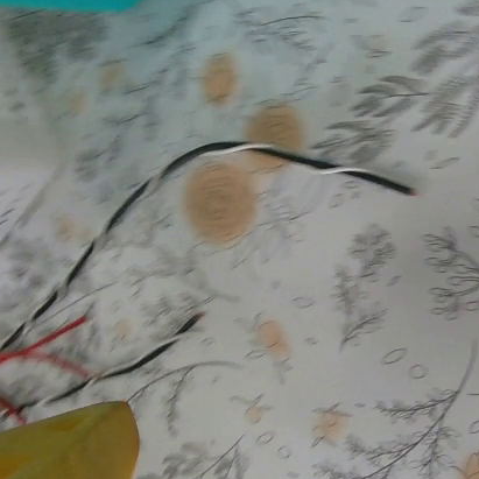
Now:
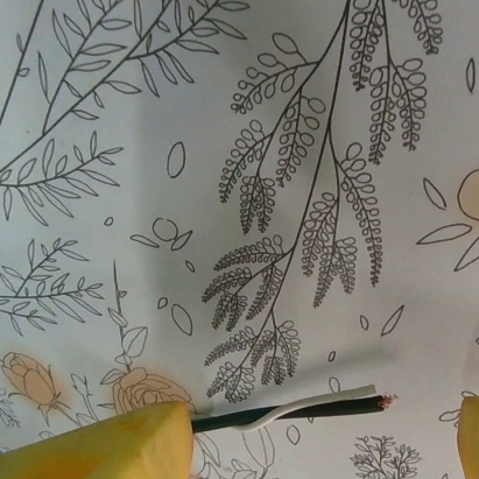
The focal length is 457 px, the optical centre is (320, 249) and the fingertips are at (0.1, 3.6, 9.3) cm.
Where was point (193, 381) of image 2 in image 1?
[311, 133]
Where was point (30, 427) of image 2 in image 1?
[187, 104]
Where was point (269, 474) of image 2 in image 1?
[300, 219]
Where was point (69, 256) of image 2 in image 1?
[316, 24]
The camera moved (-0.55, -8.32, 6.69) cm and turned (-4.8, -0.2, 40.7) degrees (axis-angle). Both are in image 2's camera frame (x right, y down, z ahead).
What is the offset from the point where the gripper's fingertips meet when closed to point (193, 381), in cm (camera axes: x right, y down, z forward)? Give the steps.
In image 1: (311, 133)
Lens distortion: small
Without the rotation = (311, 133) rotated by (4.8, 0.2, -40.7) degrees = (224, 129)
Parallax in y = 129 − 381 = -252 px
Pixels from centre = 129 − 249 = -120 px
Depth = (focal length × move down − pixels from centre × move ahead) / parallax = (457 × (-8.32) − (-120) × 6.69) / (-252) = (-3802.24 − (-802.8)) / (-252) = -2999.44 / (-252) = 11.9 cm
Right of the camera = (x − centre x) × depth / focal length = (193 − 320) × 11.9 / 457 = -3.3 cm
Down from the camera = (y − centre y) × depth / focal length = (381 − 249) × 11.9 / 457 = 3.4 cm
Offset = (right, down, depth) − fingertips = (-3.3, 3.4, 11.9) − (0.1, 3.6, 9.3) = (-3.4, -0.2, 2.6) cm
Between the fingers? no
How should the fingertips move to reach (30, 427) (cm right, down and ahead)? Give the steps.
In image 1: (187, 104)
Lens distortion: small
Without the rotation = (187, 104) rotated by (4.8, 0.2, -40.7) degrees = (109, 189)
Parallax in y = 189 − 427 = -238 px
Pixels from centre = 189 − 249 = -60 px
Depth = (focal length × move down − pixels from centre × move ahead) / parallax = (457 × (-8.32) − (-60) × 6.69) / (-238) = (-3802.24 − (-401.4)) / (-238) = -3400.84 / (-238) = 14.3 cm
Right of the camera ≈ -9.2 cm
Down from the camera ≈ 5.7 cm
Offset = (right, down, depth) − fingertips = (-9.2, 5.7, 14.3) − (0.1, 3.6, 9.3) = (-9.3, 2.1, 5.0) cm
Between the fingers? no
